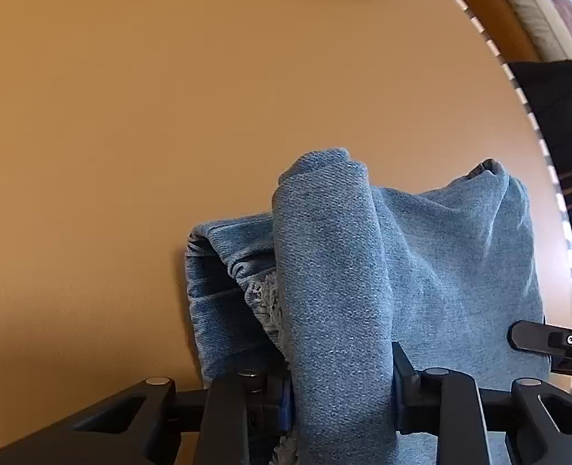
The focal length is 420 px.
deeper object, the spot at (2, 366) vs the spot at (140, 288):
spot at (140, 288)
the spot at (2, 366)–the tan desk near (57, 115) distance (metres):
0.124
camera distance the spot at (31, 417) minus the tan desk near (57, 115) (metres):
-0.049
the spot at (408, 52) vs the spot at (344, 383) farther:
spot at (408, 52)
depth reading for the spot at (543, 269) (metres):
0.445
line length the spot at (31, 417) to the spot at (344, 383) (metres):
0.134
